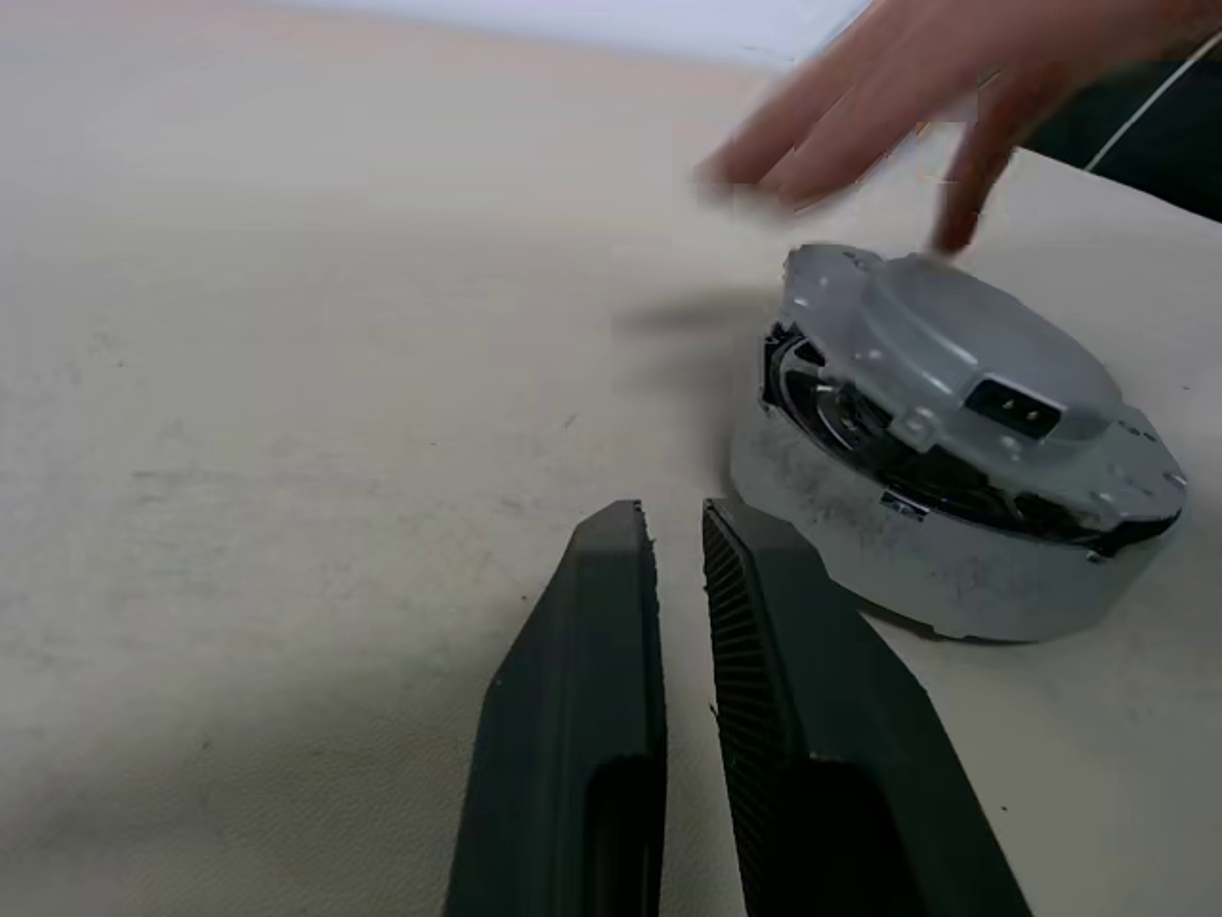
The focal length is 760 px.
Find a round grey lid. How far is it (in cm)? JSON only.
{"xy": [963, 356], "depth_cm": 13.6}
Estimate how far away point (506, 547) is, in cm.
14.2
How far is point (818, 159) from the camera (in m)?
0.173
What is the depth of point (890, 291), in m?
0.154
